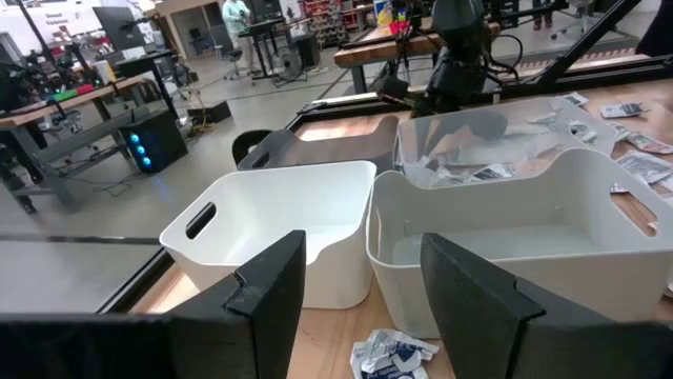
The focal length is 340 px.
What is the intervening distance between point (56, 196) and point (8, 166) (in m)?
0.539

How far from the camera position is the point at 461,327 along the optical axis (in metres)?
0.080

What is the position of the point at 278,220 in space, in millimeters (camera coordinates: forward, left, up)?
(441, 79, -35)

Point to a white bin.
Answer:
[273, 232]

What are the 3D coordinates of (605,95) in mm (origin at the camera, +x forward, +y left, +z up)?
(612, -483, 178)

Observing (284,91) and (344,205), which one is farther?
(284,91)

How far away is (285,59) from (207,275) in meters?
4.745

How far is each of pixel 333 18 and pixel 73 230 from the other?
12.431ft

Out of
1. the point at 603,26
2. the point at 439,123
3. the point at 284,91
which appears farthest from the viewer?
the point at 284,91

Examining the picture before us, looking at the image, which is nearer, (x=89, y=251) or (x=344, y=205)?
(x=344, y=205)

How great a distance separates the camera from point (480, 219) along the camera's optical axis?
1.162 feet

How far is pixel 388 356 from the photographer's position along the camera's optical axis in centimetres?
25.6

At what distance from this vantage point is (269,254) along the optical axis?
86 millimetres

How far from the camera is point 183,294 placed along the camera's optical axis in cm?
37.7

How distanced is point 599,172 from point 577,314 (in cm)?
29.2

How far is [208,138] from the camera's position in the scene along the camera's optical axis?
3988 mm

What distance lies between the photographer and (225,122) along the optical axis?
431.7 cm

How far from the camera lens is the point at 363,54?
202.3cm
